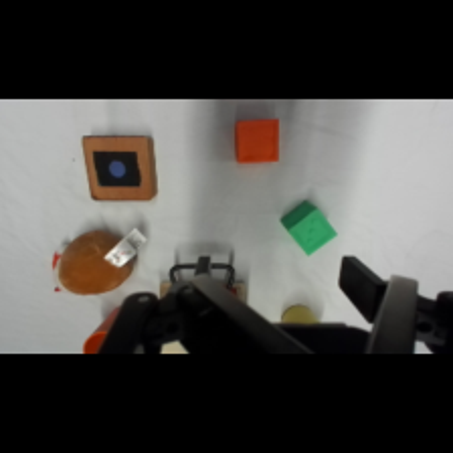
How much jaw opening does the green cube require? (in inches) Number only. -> 2.1
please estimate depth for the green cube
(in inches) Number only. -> 14.7
